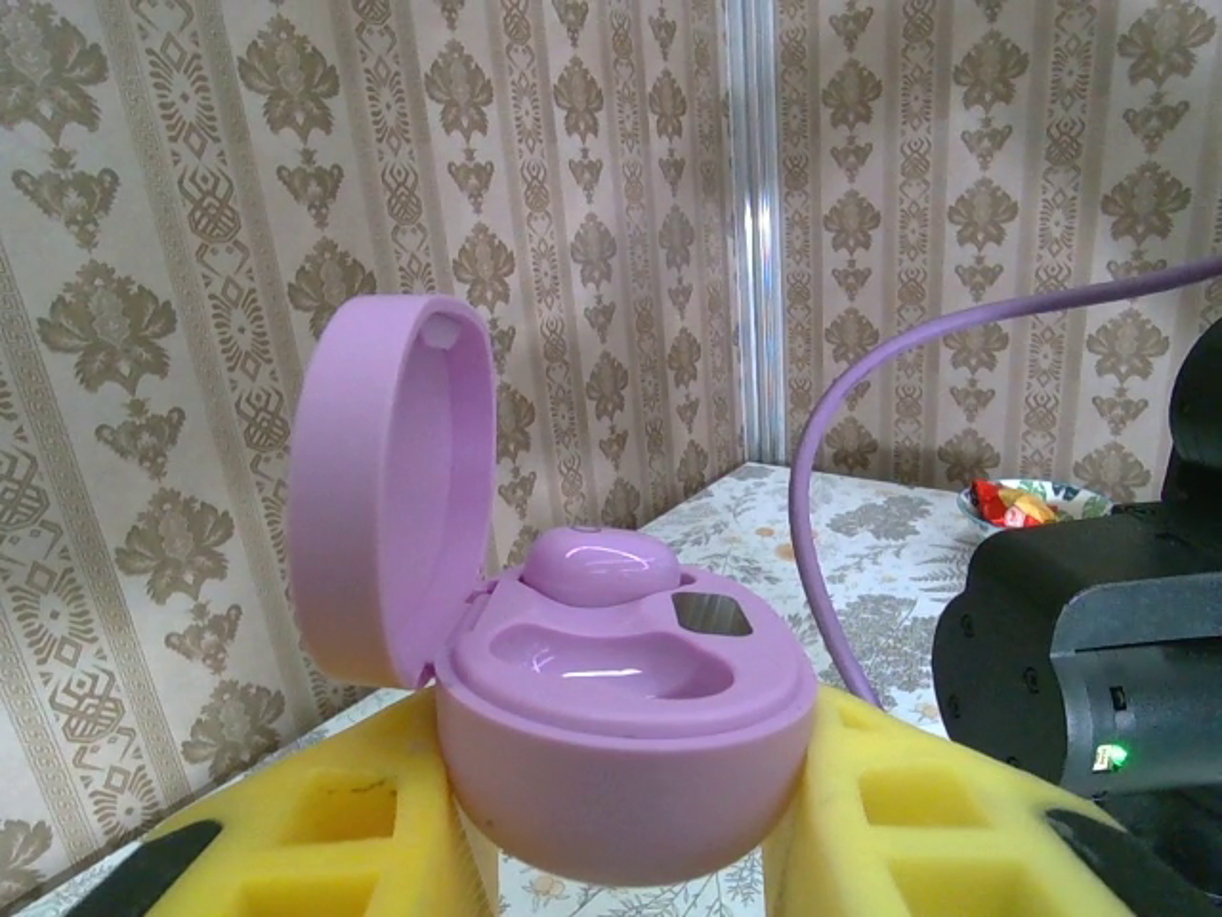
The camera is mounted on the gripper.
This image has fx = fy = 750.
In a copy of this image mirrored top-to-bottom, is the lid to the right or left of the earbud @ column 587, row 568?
left
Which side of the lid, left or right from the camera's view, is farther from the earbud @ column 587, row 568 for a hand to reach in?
left
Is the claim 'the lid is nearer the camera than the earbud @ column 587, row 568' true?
yes
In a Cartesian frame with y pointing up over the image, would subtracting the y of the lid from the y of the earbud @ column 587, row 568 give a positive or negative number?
negative
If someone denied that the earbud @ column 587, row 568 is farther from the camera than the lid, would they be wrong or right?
wrong
